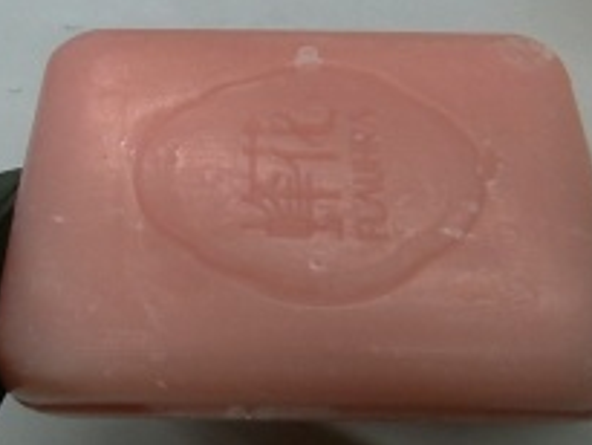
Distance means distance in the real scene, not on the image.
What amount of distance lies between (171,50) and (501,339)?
56 millimetres

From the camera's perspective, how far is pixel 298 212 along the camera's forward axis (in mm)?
76

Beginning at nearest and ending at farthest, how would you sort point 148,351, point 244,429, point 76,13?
point 148,351, point 244,429, point 76,13

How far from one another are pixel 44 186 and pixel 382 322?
0.045m

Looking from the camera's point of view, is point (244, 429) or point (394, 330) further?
point (244, 429)

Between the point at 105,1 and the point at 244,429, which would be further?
the point at 105,1

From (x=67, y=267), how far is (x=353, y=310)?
34 mm

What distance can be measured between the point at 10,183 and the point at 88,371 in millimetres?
33

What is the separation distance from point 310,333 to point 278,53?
3.9cm

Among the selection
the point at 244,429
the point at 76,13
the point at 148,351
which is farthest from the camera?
the point at 76,13

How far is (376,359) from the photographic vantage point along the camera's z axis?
0.233ft

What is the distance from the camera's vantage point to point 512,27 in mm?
147

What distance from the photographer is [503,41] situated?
90mm

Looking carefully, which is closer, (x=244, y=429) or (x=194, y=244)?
(x=194, y=244)

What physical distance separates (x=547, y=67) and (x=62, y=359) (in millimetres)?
74

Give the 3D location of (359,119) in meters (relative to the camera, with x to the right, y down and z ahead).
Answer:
(0.008, -0.013, 0.082)

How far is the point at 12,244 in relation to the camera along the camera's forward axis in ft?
0.251

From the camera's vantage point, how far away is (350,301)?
7.3 cm

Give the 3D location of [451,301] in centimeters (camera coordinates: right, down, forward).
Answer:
(1.7, 0.9, 7.3)

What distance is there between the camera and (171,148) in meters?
0.079

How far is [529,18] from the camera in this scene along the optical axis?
0.148 m

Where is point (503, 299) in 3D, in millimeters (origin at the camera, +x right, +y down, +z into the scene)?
(23, 9, 74)

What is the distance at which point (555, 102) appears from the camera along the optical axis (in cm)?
8.6
